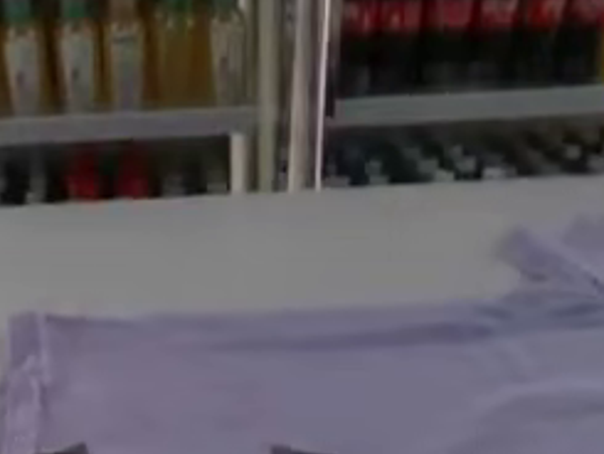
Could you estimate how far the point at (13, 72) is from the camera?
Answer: 44 inches
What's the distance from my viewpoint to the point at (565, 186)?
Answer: 30 inches
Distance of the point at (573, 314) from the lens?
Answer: 21 inches
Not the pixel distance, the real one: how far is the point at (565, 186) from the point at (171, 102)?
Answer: 25 inches
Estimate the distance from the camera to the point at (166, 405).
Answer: 17 inches
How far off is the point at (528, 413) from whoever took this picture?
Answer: 18 inches
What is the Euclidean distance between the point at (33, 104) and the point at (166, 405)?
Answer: 32 inches
